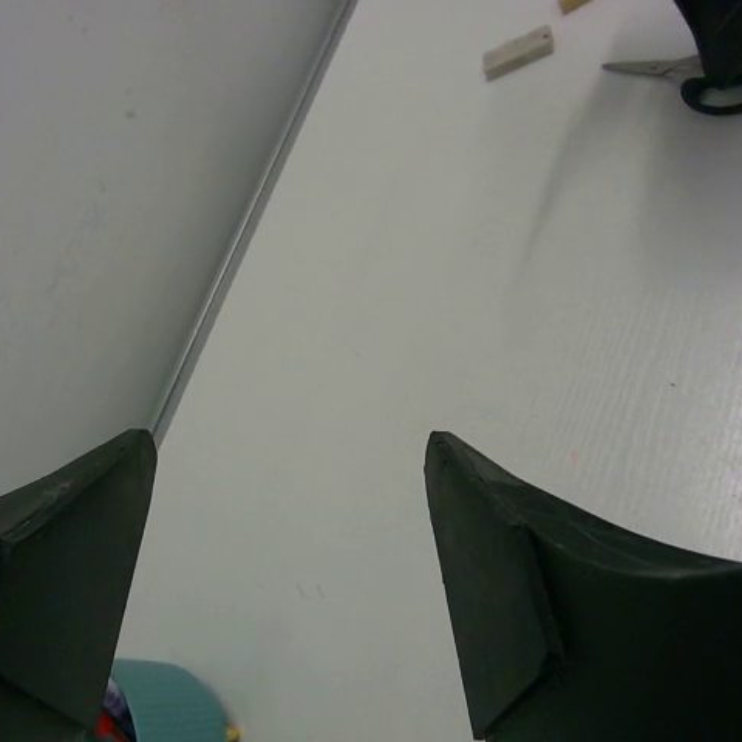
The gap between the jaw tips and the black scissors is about 414 millimeters.
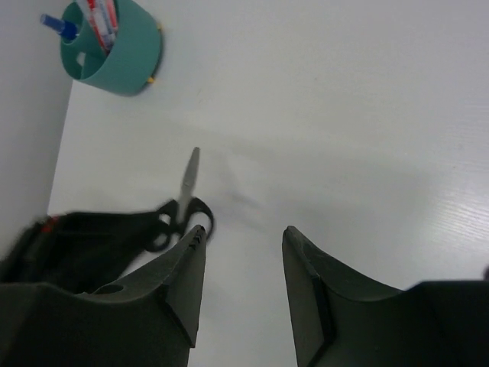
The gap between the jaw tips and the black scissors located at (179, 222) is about 136 millimeters.
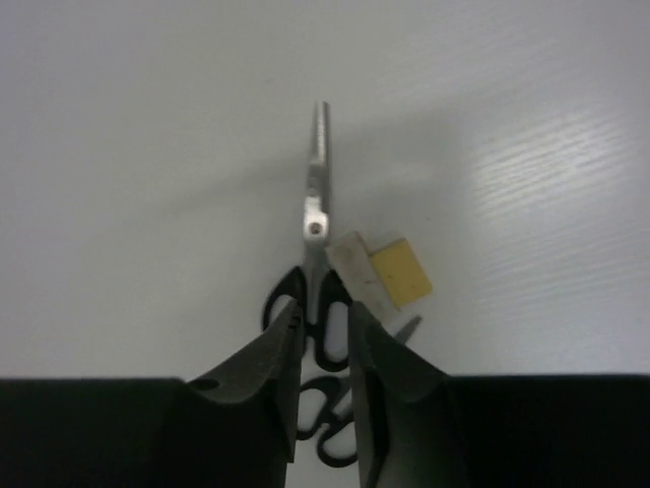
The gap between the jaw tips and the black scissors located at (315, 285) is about 95 millimeters.
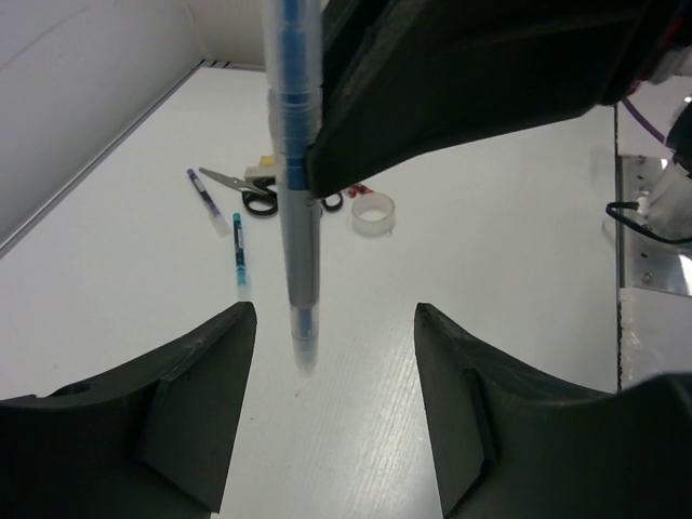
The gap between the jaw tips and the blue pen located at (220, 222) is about 408 millimeters.
